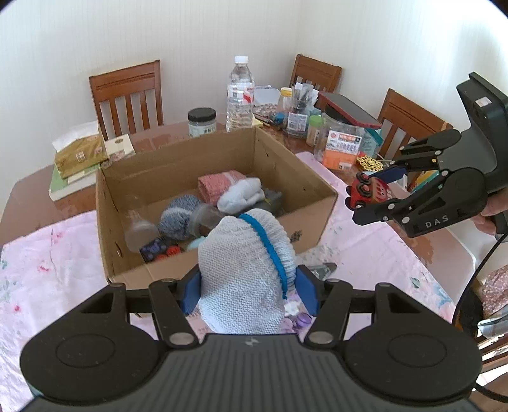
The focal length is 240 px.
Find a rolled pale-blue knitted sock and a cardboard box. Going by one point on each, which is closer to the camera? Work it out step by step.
Rolled pale-blue knitted sock: at (244, 269), depth ~ 13.2 cm
Cardboard box: at (321, 187), depth ~ 31.4 cm
Comparison: 13.2 < 31.4
Closer to the camera: rolled pale-blue knitted sock
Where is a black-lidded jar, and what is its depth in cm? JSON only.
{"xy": [202, 122], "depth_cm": 53.0}
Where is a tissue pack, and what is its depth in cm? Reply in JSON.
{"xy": [79, 156], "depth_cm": 41.8}
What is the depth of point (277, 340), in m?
0.06
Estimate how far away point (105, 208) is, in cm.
28.5
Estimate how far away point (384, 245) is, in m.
0.37
